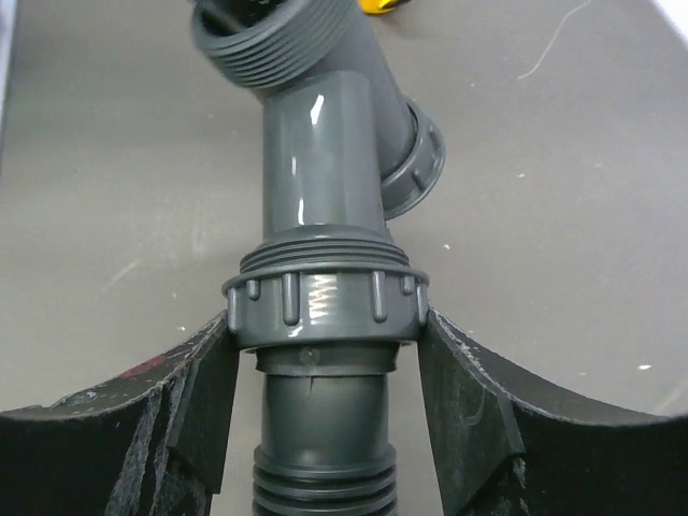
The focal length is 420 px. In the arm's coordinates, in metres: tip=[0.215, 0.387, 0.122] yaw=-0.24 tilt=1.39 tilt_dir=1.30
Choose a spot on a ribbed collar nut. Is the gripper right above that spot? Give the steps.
Ribbed collar nut: at (323, 307)
Spot straight below the gripper: (333, 318)
Offset right in the picture ≈ -0.007 m
Offset up in the picture ≈ -0.009 m, ignoring height (the point only appears above the landing spot because of the viewpoint)
Picture right, in the arm's axes = (cos(yaw), sin(yaw)) = (cos(-0.24), sin(-0.24)) = (0.971, -0.238)
Picture up, in the arm's axes = (-sin(yaw), cos(yaw)) = (0.238, 0.971)
Move = offset right × picture right + offset up × picture up = -0.007 × (0.971, -0.238) + (-0.009) × (0.238, 0.971) = (-0.009, -0.007) m
Target = tip + move = (0.215, 0.387) + (-0.009, -0.007) = (0.206, 0.380) m
Distance to move = √((-0.009)² + (-0.007)²) = 0.011 m
Lined up (within 0.02 m)? 0.011 < 0.02, so yes
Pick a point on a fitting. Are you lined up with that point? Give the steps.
Fitting: at (323, 161)
Spot straight below the gripper: (333, 318)
Offset right in the picture ≈ -0.009 m
Offset up in the picture ≈ 0.039 m
Picture right, in the arm's axes = (cos(yaw), sin(yaw)) = (cos(-0.24), sin(-0.24)) = (0.971, -0.238)
Picture up, in the arm's axes = (-sin(yaw), cos(yaw)) = (0.238, 0.971)
Move = offset right × picture right + offset up × picture up = -0.009 × (0.971, -0.238) + 0.039 × (0.238, 0.971) = (0.001, 0.040) m
Target = tip + move = (0.215, 0.387) + (0.001, 0.040) = (0.216, 0.427) m
Distance to move = √(0.001² + 0.040²) = 0.040 m
Lined up (within 0.02 m)? 0.040 ≥ 0.02, so no
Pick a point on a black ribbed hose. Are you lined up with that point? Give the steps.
Black ribbed hose: at (323, 478)
Spot straight below the gripper: (333, 318)
Offset right in the picture ≈ -0.004 m
Offset up in the picture ≈ -0.051 m
Picture right, in the arm's axes = (cos(yaw), sin(yaw)) = (cos(-0.24), sin(-0.24)) = (0.971, -0.238)
Picture up, in the arm's axes = (-sin(yaw), cos(yaw)) = (0.238, 0.971)
Move = offset right × picture right + offset up × picture up = -0.004 × (0.971, -0.238) + (-0.051) × (0.238, 0.971) = (-0.016, -0.049) m
Target = tip + move = (0.215, 0.387) + (-0.016, -0.049) = (0.199, 0.338) m
Distance to move = √((-0.016)² + (-0.049)²) = 0.052 m
Lined up (within 0.02 m)? 0.052 ≥ 0.02, so no
